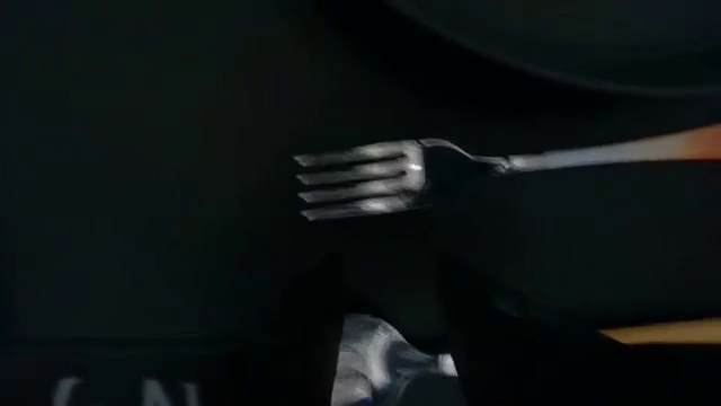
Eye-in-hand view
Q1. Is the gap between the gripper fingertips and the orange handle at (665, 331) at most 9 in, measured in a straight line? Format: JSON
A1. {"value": true}

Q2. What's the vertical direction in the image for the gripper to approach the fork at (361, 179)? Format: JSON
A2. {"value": "up"}

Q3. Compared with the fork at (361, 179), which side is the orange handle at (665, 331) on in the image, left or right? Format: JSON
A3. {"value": "right"}

